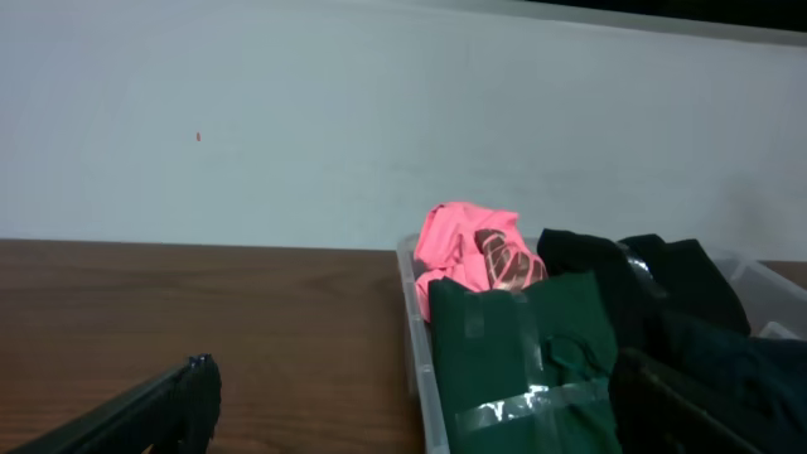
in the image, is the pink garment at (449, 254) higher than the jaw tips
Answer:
yes
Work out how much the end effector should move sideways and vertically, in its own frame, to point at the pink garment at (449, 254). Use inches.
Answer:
right by 1.6 in, down by 4.4 in
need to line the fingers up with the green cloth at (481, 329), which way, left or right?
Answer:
right
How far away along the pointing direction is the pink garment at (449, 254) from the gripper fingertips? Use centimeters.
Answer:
25.1 cm
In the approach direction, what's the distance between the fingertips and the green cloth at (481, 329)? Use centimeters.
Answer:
14.8 cm
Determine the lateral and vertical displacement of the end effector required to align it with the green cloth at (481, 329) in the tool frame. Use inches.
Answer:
right by 2.0 in, down by 4.4 in
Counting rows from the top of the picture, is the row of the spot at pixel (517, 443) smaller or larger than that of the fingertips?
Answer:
larger
